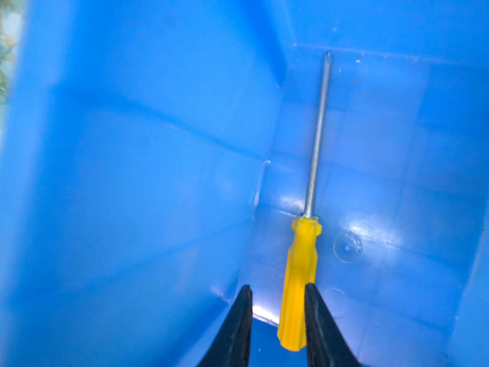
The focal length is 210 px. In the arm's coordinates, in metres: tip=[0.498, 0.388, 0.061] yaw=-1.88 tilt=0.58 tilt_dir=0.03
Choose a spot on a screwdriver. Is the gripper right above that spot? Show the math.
Screwdriver: pixel (302, 256)
Where the gripper would land: (279, 269)
Offset right in the picture ~ 0.016 m
Offset up in the picture ~ 0.012 m
Picture right, in the arm's axes = (cos(yaw), sin(yaw)) = (cos(-1.88), sin(-1.88)) = (-0.304, -0.953)
Picture up, in the arm's axes = (-sin(yaw), cos(yaw)) = (0.953, -0.304)
Move = offset right * picture right + offset up * picture up = 0.016 * (-0.304, -0.953) + 0.012 * (0.953, -0.304) = (0.007, -0.019) m
New position = tip + move = (0.498, 0.388) + (0.007, -0.019) = (0.505, 0.369) m
Length of the move = sqrt(0.007**2 + (-0.019)**2) = 0.02025 m
Lined up (within 0.02 m)? 0.02025 >= 0.02, so no
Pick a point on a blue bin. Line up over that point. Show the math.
Blue bin: pixel (129, 112)
Where the gripper would land: (279, 269)
Offset right in the picture ~ -0.020 m
Offset up in the picture ~ 0.061 m
Picture right, in the arm's axes = (cos(yaw), sin(yaw)) = (cos(-1.88), sin(-1.88)) = (-0.304, -0.953)
Picture up, in the arm's axes = (-sin(yaw), cos(yaw)) = (0.953, -0.304)
Move = offset right * picture right + offset up * picture up = -0.020 * (-0.304, -0.953) + 0.061 * (0.953, -0.304) = (0.064, 0.001) m
New position = tip + move = (0.498, 0.388) + (0.064, 0.001) = (0.562, 0.389) m
Length of the move = sqrt(0.064**2 + 0.001**2) = 0.064 m
Lined up before the move (within 0.02 m)? 0.064 >= 0.02, so no
